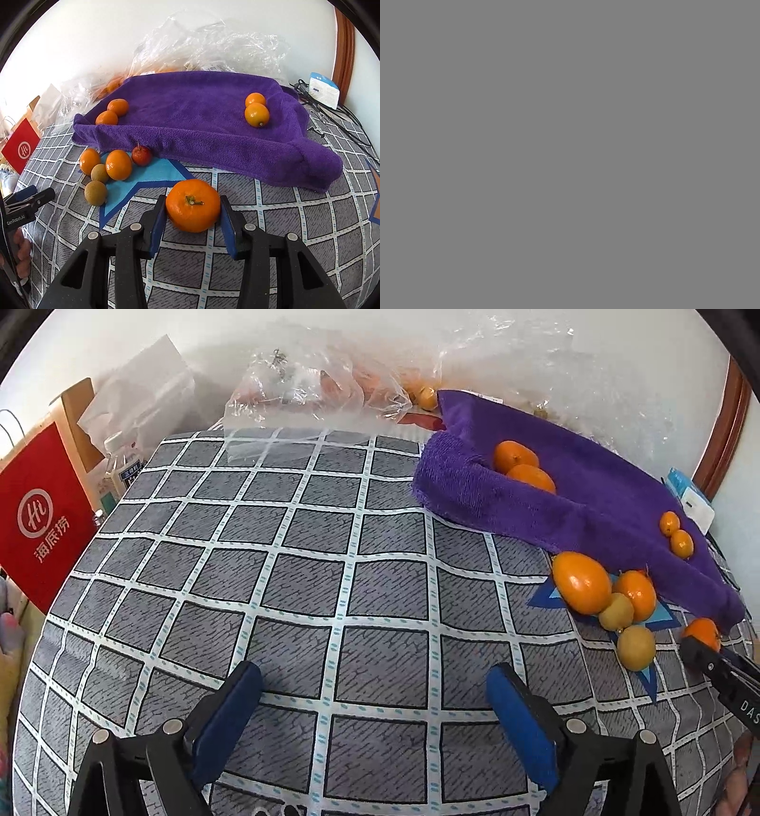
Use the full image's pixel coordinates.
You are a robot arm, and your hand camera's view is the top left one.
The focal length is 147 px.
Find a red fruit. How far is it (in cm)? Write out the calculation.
Location: (141, 155)
Opposite edges: (138, 166), (145, 146)
Apparent size = √((145 - 138)² + (166 - 146)²) = 21 px
Real size ≈ 2.3 cm
Distance from the camera = focal length × real size / apparent size = 147 × 2.3 / 21 = 16.1 cm
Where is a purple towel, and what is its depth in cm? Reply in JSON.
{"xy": [201, 119], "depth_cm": 19.9}
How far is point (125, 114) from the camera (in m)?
0.237
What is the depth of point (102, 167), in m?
0.144
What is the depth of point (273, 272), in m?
0.077
